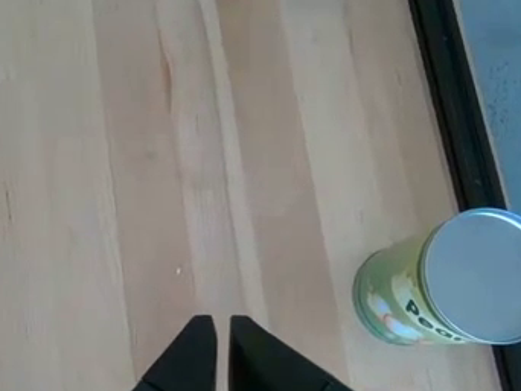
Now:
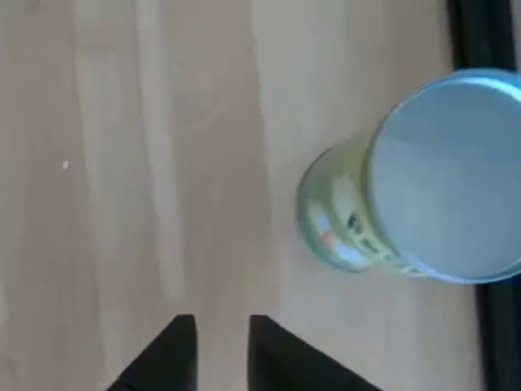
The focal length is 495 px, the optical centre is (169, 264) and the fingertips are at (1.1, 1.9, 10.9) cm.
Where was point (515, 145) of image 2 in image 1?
[514, 255]
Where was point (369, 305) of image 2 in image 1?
[417, 370]
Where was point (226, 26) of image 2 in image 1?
[290, 170]
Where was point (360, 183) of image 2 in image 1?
[416, 276]
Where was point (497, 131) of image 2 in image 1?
[502, 245]
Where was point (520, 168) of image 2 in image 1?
[520, 268]
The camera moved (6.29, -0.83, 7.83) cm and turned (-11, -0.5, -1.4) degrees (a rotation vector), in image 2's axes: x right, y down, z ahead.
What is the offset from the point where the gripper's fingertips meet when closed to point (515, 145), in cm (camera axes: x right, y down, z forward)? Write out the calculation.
Match in image 1: (514, 255)
Lens distortion: small, but the parallax is too slight for a reliable depth
Depth ≈ 15.7 cm
Right of the camera = (x - centre x) × depth / focal length = (515 - 169) × 15.7 / 495 = 11.0 cm
Down from the camera = (y - centre y) × depth / focal length = (145 - 264) × 15.7 / 495 = -3.8 cm
From the fingertips = (right, down, depth) - fingertips = (11.0, -3.8, 15.7) - (1.1, 1.9, 10.9) = (9.9, -5.7, 4.8) cm
Is that point where the fingertips would close? no
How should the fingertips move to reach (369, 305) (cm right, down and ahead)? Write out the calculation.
Match in image 1: (417, 370)
Lens distortion: small
With the camera's turn undone = (417, 370) rotated by (11, 0.5, 1.4) degrees = (415, 280)
Shift in x = 415 - 369 = 46 px
Pixels from centre = 415 - 169 = 246 px
Depth = (focal length × move right - pixels from centre × move ahead) / shift = (495 × 6.29 - 246 × 7.83) / 46 = (3113.55 - 1926.18) / 46 = 1187.37 / 46 = 25.8 cm
Right of the camera = (x - centre x) × depth / focal length = (369 - 169) × 25.8 / 495 = 10.4 cm
Down from the camera = (y - centre y) × depth / focal length = (305 - 264) × 25.8 / 495 = 2.1 cm
From the fingertips = (right, down, depth) - fingertips = (10.4, 2.1, 25.8) - (1.1, 1.9, 10.9) = (9.3, 0.2, 14.9) cm
Is that point where the fingertips would close? no
